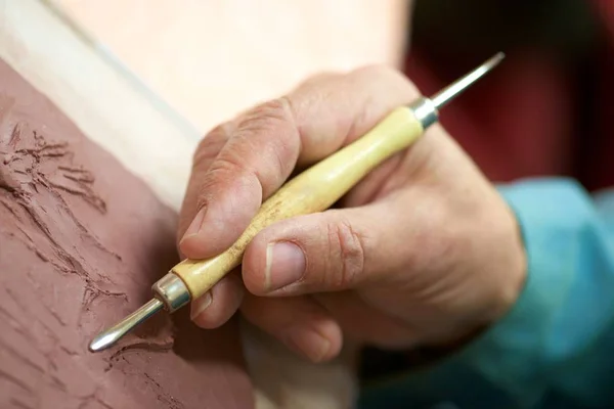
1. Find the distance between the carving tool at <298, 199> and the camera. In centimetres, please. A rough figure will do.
27 cm.
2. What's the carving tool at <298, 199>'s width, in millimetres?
11 mm.
